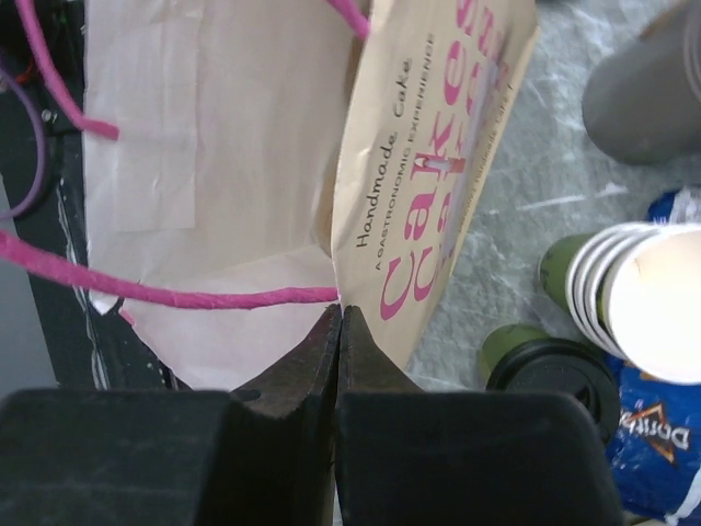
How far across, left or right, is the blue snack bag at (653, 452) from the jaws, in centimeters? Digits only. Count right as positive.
+24
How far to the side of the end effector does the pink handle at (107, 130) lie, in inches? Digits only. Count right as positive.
-9
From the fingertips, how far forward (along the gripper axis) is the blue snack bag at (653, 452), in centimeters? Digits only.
2
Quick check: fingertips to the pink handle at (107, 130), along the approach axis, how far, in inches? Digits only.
11
